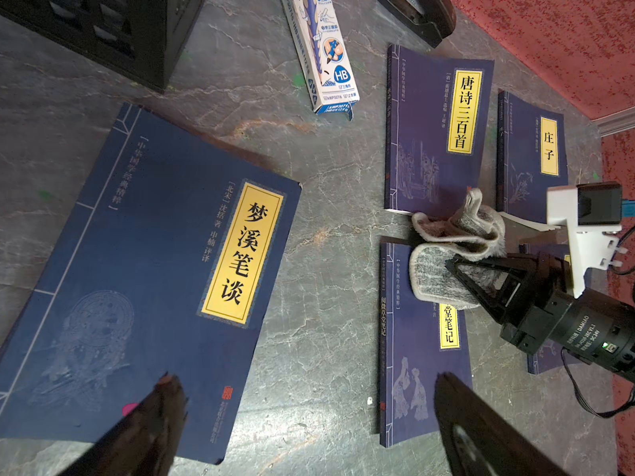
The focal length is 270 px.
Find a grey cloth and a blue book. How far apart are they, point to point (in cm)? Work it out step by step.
Grey cloth: pixel (470, 235), depth ≈ 27.6 cm
Blue book: pixel (531, 127), depth ≈ 43.1 cm
Gap across the image ≈ 25.2 cm
Depth gap = 43.1 - 27.6 = 15.5 cm
Total distance = √(gap across the image² + depth gap²) = √(25.2² + 15.5²) = 29.6 cm
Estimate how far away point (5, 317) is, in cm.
15.5
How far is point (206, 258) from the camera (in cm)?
18.6
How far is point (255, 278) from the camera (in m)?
0.191
